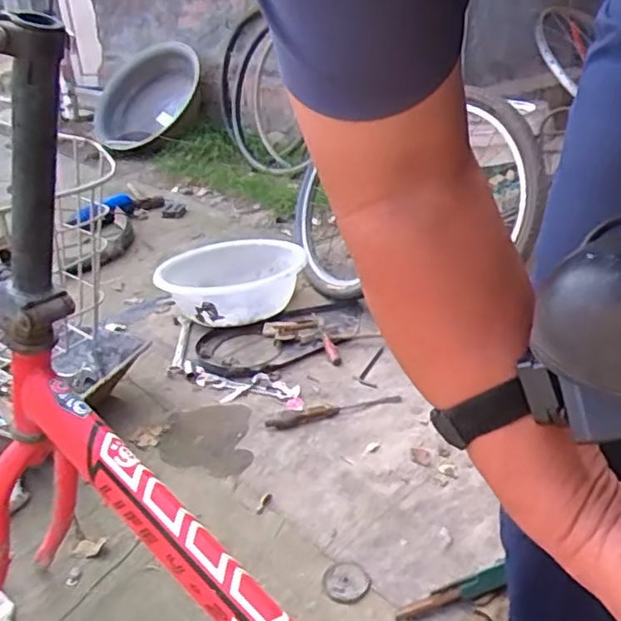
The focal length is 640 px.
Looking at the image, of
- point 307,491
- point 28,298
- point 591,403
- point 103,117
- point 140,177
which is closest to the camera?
point 591,403

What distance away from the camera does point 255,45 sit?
7.943 feet

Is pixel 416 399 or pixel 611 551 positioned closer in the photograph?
pixel 611 551

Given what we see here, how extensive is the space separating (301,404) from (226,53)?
177.0 cm

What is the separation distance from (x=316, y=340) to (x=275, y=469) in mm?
353

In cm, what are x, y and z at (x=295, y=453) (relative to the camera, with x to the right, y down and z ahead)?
(-2.5, 22.8, 102.7)

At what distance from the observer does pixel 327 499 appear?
0.931 m

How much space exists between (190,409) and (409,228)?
877 mm

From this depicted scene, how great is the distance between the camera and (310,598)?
0.771 metres

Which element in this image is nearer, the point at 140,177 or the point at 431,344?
the point at 431,344

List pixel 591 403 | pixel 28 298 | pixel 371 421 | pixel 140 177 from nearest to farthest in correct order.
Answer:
pixel 591 403
pixel 28 298
pixel 371 421
pixel 140 177

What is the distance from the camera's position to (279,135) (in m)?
2.377

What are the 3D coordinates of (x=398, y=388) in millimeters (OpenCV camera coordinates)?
(159, 141, 1161)

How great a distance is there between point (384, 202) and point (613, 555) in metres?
0.203

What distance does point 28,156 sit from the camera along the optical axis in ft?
1.437

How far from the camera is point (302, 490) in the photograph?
3.184ft

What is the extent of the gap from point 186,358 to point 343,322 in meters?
0.335

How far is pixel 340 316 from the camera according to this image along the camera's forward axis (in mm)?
1370

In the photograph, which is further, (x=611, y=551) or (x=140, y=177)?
(x=140, y=177)

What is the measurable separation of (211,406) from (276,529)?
30.0 cm

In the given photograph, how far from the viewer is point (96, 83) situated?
93.89 inches

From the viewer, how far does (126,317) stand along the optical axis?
1.385 m

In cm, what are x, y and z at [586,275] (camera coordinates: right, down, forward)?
(8.9, -1.1, 20.6)
